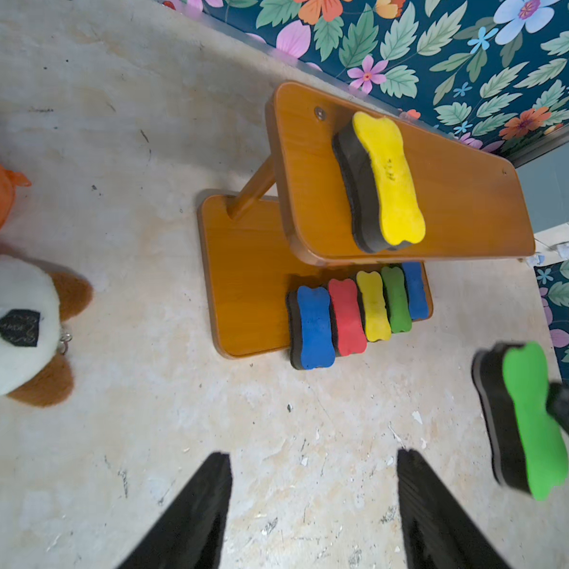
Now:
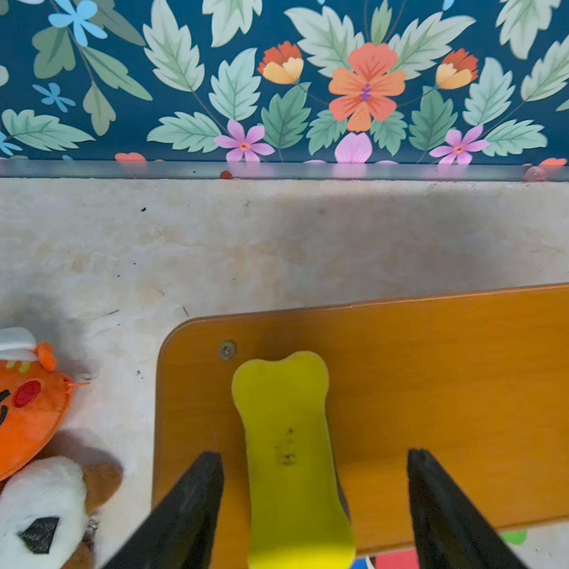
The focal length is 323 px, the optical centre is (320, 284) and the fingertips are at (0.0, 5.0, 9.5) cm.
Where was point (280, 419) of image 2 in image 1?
[383, 151]
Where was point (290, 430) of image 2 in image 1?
[389, 160]
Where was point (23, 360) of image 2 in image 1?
out of view
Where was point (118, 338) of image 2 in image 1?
[58, 143]
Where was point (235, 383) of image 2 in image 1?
[356, 122]
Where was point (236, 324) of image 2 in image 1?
[323, 98]
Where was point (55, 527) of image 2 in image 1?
[38, 321]
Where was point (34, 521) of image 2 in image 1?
[10, 311]
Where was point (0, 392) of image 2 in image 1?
out of view
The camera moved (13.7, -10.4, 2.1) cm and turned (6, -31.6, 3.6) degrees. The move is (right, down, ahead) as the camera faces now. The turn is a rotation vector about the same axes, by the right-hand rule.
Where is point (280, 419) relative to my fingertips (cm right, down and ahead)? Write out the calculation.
Match in image 1: (383, 151)
Lens distortion: small
With the camera's turn undone = (383, 151) rotated by (-6, 31.6, -3.6) degrees = (596, 144)
Parallax in x = 596 − 280 = 316 px
Pixels from centre = 596 − 320 = 276 px
Depth = (focal length × move right − pixels from centre × move ahead) / parallax = (323 × 13.7 − 276 × 2.1) / 316 = (4425.1 − 579.6) / 316 = 3845.5 / 316 = 12.2 cm
Right of the camera ≈ -1.5 cm
Down from the camera ≈ 4.8 cm
Offset = (right, down, depth) − fingertips = (-1.5, 4.8, 12.2) − (0.0, 5.0, 9.5) = (-1.5, -0.2, 2.7) cm
Between the fingers? no
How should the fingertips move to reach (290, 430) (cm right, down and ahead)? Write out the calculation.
Match in image 1: (389, 160)
Lens distortion: small
With the camera's turn undone = (389, 160) rotated by (-6, 31.6, -3.6) degrees = (608, 153)
Parallax in x = 608 − 290 = 318 px
Pixels from centre = 608 − 320 = 288 px
Depth = (focal length × move right − pixels from centre × move ahead) / parallax = (323 × 13.7 − 288 × 2.1) / 318 = (4425.1 − 604.8) / 318 = 3820.3 / 318 = 12.0 cm
Right of the camera ≈ -1.1 cm
Down from the camera ≈ 5.1 cm
Offset = (right, down, depth) − fingertips = (-1.1, 5.1, 12.0) − (0.0, 5.0, 9.5) = (-1.1, 0.1, 2.5) cm
Between the fingers? no
